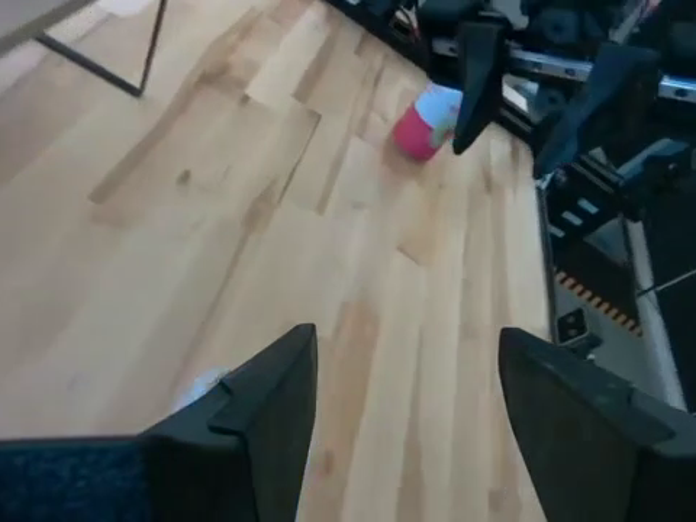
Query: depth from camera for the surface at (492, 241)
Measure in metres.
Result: 0.616 metres
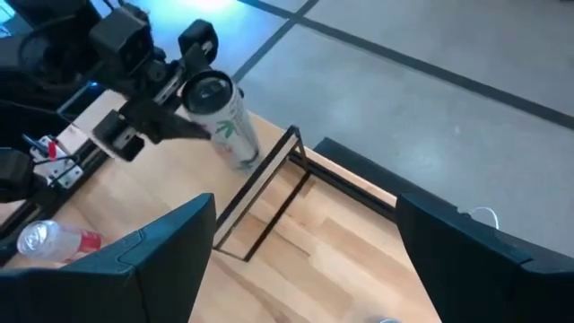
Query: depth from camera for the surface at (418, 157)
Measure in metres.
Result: 1.429 metres
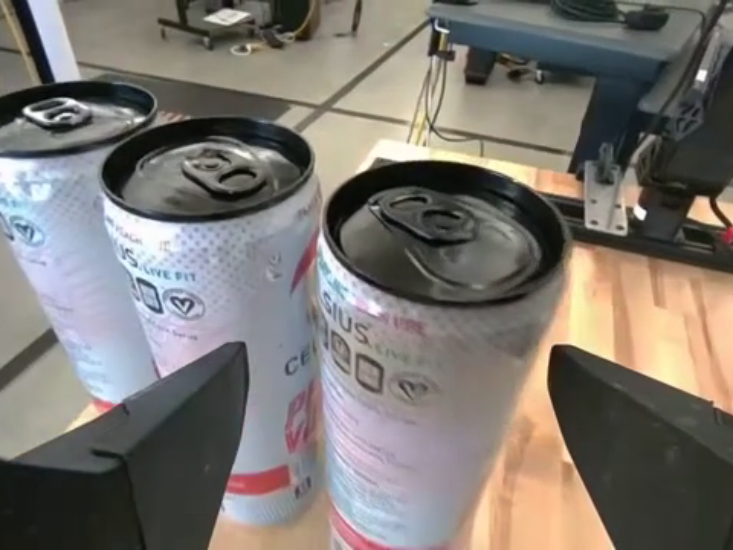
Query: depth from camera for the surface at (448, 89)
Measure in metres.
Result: 3.420 metres
